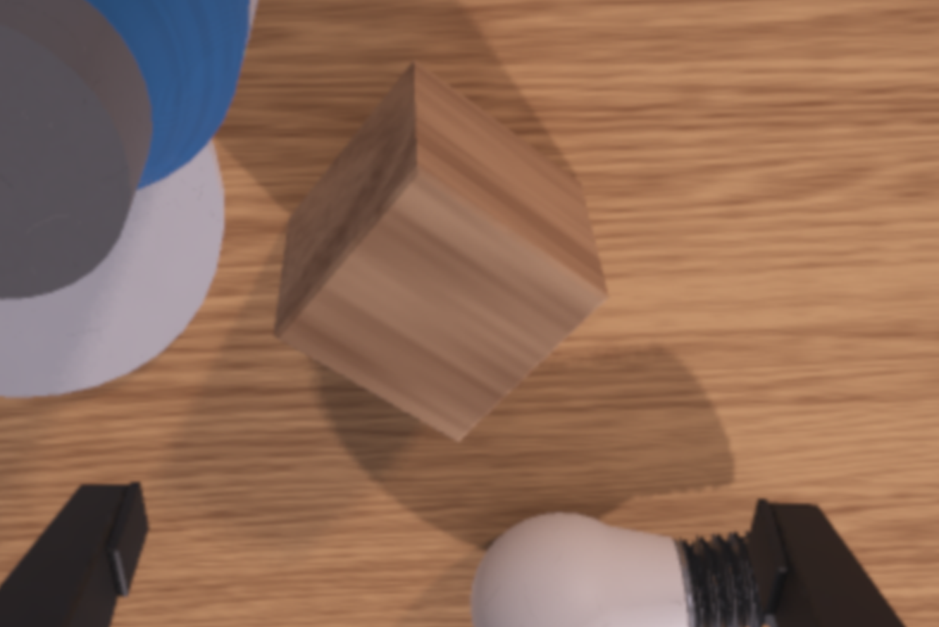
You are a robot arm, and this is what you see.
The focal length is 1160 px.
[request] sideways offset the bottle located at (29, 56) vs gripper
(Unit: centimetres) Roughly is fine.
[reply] Maybe 4 centimetres left.
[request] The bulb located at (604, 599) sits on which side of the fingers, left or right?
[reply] The bulb located at (604, 599)? right.
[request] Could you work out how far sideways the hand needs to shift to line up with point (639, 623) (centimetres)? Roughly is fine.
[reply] Maybe 4 centimetres right.
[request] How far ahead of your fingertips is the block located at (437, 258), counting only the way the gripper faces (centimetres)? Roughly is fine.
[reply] It's 5 centimetres.
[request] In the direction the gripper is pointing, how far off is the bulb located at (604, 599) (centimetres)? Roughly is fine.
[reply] 6 centimetres along the approach axis.
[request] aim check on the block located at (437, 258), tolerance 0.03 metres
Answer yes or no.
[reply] yes
